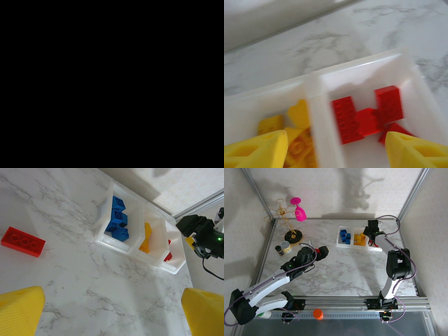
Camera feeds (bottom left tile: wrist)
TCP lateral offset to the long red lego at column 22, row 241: 16.5 centimeters to the left
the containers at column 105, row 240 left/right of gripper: left
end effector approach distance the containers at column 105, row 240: 24.9 centimeters
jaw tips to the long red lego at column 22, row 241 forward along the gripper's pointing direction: 15.3 centimeters
